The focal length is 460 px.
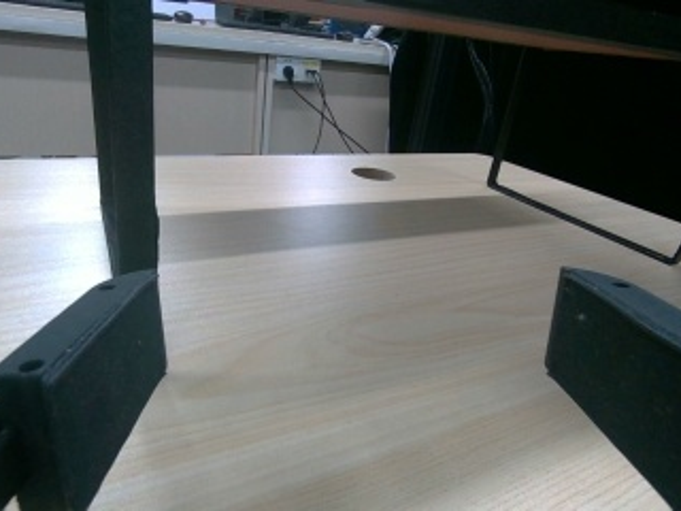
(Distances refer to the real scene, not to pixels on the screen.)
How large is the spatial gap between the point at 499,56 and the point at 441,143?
273 mm

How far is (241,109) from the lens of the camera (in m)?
1.35

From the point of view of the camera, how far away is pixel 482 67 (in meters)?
1.18

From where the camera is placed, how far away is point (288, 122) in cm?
143.8

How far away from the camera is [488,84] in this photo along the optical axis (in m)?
1.17

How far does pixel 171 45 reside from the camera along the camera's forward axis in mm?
1207

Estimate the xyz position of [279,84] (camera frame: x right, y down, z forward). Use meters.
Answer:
(-0.183, -0.513, 1.376)

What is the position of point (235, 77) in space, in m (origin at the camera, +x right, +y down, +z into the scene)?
(-0.302, -0.508, 1.305)

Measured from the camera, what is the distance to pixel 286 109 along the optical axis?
1418 mm

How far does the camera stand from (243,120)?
1368mm

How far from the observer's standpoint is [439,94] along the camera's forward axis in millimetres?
1279

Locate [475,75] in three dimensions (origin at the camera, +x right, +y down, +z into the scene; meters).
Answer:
(0.355, -0.475, 1.235)

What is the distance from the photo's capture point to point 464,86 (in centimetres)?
126.5
